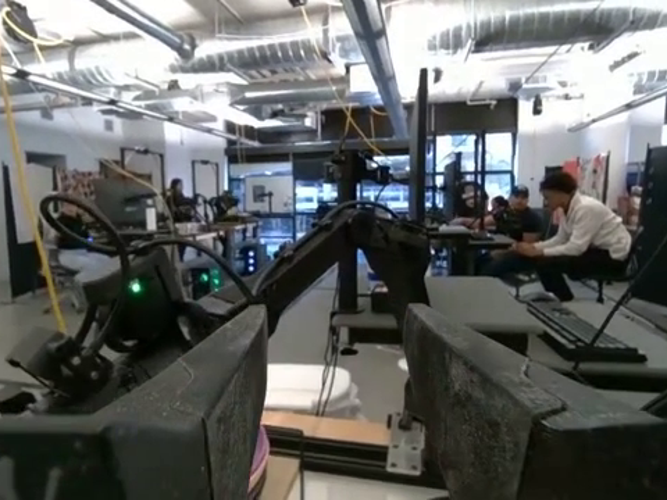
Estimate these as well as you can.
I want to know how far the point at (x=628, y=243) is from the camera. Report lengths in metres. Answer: 3.32 m.
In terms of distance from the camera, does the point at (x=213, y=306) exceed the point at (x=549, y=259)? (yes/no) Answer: No.
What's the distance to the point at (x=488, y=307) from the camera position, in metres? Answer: Approximately 1.12 m.
